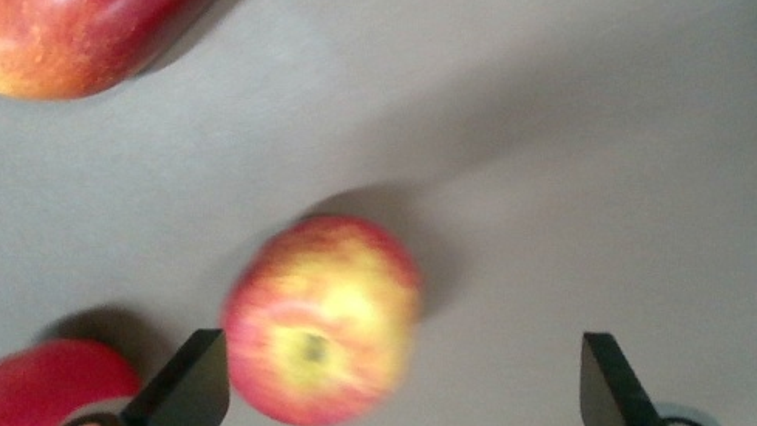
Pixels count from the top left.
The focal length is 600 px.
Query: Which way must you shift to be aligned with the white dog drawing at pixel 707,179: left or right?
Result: white dog drawing not visible
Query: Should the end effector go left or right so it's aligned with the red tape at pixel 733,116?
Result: no red tape visible
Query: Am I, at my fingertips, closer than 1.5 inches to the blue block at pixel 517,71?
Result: no blue block visible
